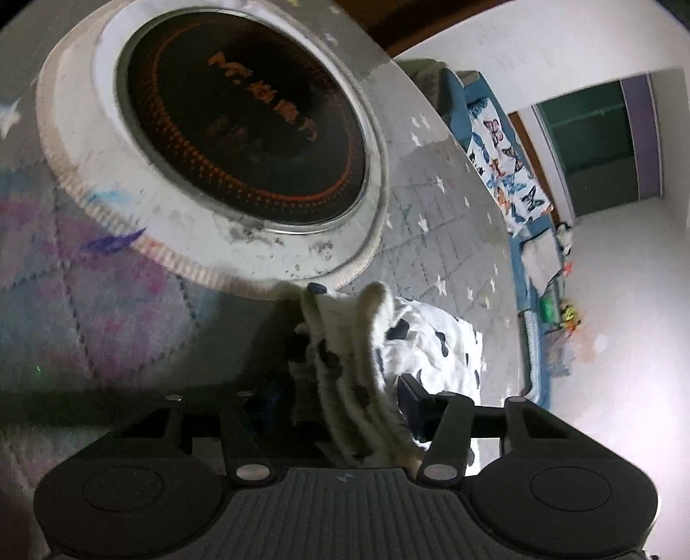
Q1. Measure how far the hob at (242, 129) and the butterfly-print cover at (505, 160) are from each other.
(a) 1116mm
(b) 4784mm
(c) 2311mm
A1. c

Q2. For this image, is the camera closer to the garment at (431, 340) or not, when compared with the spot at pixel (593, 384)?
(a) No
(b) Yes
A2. b

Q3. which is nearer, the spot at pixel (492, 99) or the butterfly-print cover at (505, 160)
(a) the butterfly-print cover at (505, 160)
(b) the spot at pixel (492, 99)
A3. b

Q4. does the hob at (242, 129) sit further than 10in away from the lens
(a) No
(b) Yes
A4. a

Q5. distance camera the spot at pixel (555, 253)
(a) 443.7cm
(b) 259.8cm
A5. b

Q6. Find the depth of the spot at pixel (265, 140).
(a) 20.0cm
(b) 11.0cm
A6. a

